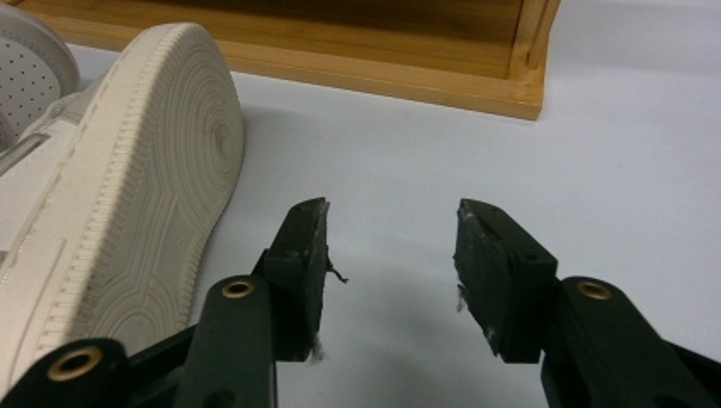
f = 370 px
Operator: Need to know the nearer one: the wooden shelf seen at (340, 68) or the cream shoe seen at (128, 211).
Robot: Going with the cream shoe.
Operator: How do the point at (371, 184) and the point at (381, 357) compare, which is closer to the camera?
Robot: The nearer one is the point at (381, 357).
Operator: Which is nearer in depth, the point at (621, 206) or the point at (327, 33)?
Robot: It's the point at (621, 206).
